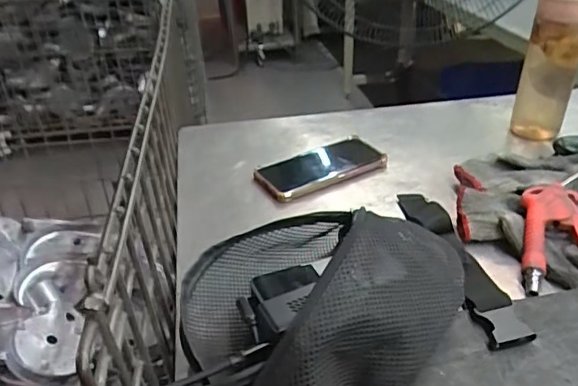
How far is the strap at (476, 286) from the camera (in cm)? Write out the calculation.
Edge pixels: (409, 194), (516, 345)
True size parallel to the image plane ≈ 18.7 cm
Apparent size = √((516 − 409)² + (345 − 194)²) = 185 px
Focal length ≈ 520 px
Depth = focal length × true size ÷ apparent size = 520 × 18.7 ÷ 185 = 52.6 cm
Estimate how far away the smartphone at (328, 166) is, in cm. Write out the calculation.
Edge pixels: (264, 188), (377, 149)
True size parallel to the image plane ≈ 15.6 cm
Apparent size = √((377 − 264)² + (188 − 149)²) = 120 px
Depth = focal length × true size ÷ apparent size = 520 × 15.6 ÷ 120 = 67.6 cm
